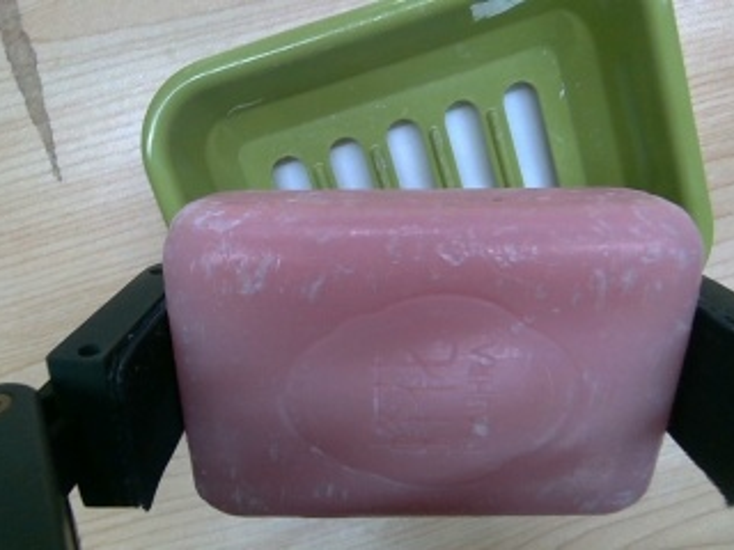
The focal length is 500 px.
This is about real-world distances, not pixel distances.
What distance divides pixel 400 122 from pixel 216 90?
0.173 feet

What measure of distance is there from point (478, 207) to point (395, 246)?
13 millimetres

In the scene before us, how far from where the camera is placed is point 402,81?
14.1cm

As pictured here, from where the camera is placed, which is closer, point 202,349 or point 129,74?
point 202,349

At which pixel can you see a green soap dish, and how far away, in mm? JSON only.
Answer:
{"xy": [611, 92], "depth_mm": 135}

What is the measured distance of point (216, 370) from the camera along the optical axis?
0.243 ft

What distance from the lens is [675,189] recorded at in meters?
0.123

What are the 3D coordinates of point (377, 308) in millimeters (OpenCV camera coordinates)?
(1, 5, 70)

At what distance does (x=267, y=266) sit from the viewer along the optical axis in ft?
0.223

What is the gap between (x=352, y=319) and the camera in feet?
0.231

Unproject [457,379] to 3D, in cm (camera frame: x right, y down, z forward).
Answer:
(1.3, 1.5, 7.3)

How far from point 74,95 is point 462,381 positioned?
0.147 meters

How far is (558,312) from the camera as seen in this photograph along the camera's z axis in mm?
70

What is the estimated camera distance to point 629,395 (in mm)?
76

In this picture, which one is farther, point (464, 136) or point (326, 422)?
point (464, 136)

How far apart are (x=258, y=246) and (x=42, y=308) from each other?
0.133 m

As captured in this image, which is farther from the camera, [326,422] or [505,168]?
[505,168]

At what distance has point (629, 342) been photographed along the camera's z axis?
7.2cm
